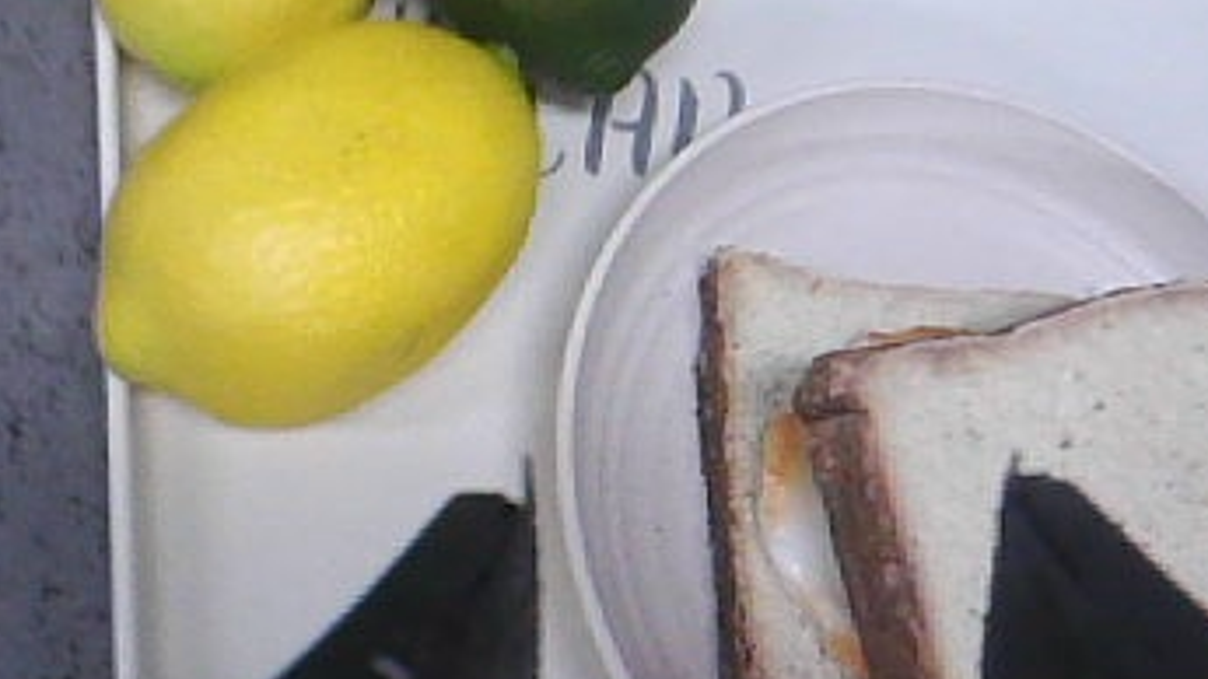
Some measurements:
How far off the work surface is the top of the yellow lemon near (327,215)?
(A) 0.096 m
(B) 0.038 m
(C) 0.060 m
(C) 0.060 m
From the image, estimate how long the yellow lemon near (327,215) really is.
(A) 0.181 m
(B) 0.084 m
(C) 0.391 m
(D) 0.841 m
(B) 0.084 m
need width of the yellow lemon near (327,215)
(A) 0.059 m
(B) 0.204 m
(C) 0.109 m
(A) 0.059 m
